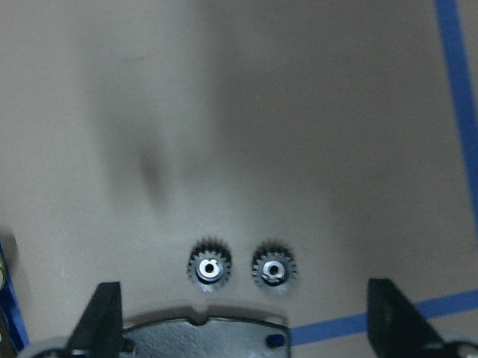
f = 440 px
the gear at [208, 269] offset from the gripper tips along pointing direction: 6.1 centimetres
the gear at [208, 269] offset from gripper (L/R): 1.3 centimetres to the left
